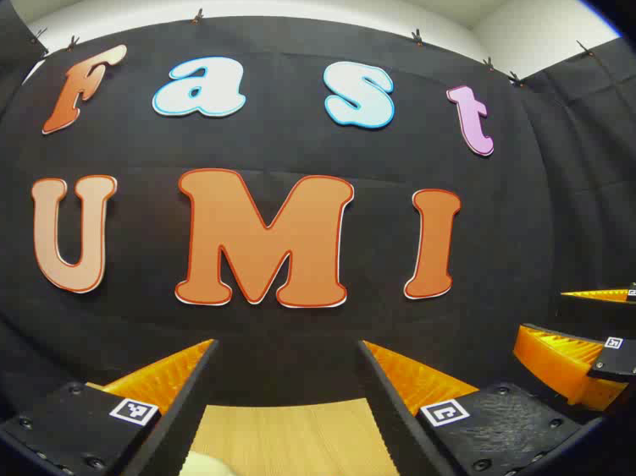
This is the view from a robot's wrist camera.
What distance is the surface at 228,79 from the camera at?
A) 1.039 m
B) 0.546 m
B
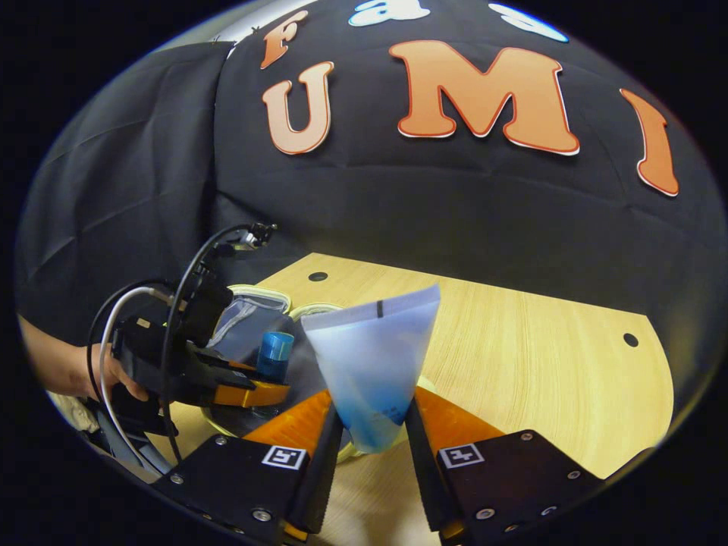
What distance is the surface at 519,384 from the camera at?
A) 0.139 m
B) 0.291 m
B
